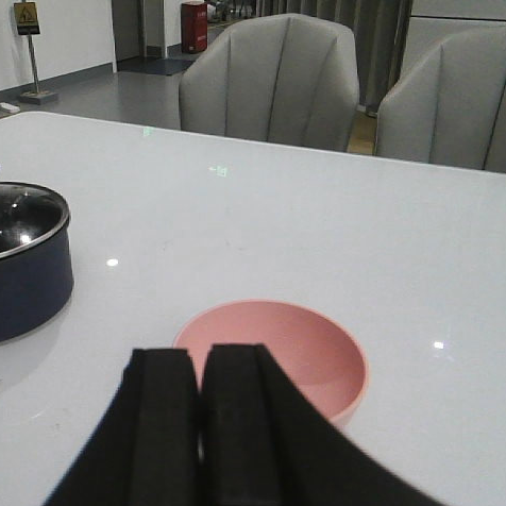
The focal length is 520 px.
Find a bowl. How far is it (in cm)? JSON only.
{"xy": [314, 350], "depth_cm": 40.5}
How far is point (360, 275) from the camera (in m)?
0.57
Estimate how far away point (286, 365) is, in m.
0.41
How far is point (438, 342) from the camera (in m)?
0.47
